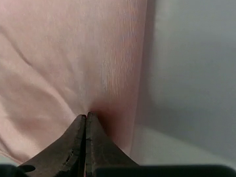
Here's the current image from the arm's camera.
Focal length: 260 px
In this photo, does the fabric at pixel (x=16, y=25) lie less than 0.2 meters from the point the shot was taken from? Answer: Yes.
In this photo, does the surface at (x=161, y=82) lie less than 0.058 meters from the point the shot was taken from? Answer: No.
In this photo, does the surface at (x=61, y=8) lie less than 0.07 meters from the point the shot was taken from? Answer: No.
